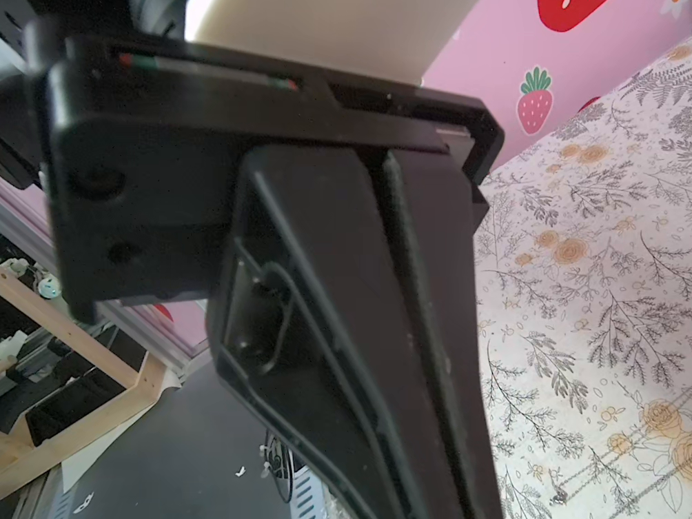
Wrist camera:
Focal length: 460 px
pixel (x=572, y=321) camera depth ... 43.3 cm
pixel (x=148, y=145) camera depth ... 8.6 cm
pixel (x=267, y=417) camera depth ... 11.6 cm
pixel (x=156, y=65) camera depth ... 9.1 cm
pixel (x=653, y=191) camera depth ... 49.1 cm
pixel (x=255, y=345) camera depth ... 11.6 cm
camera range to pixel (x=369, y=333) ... 8.4 cm
